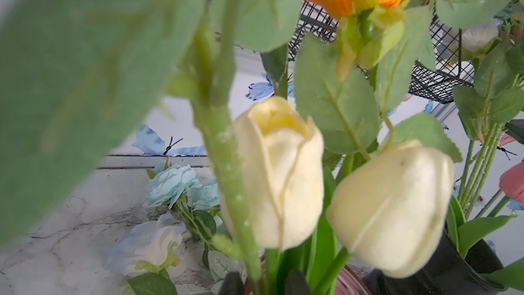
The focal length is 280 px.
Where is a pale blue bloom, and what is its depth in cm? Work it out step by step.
Position in the image: (170, 183)
Edges: (157, 174), (177, 197)
Apparent size = sqrt((177 - 157)^2 + (197 - 174)^2) = 30 px
Real size: about 3.8 cm
Depth = focal length * real size / apparent size = 280 * 3.8 / 30 = 35.5 cm
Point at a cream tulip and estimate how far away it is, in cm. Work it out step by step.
Position in the image: (385, 214)
Edges: (361, 259), (429, 147)
Apparent size = sqrt((429 - 361)^2 + (259 - 147)^2) = 131 px
Real size: about 3.9 cm
Depth = focal length * real size / apparent size = 280 * 3.9 / 131 = 8.3 cm
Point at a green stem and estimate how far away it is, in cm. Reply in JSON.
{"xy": [341, 260], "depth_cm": 11.5}
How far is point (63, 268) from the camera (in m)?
0.297
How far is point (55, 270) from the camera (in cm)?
29.3
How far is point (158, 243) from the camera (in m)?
0.309
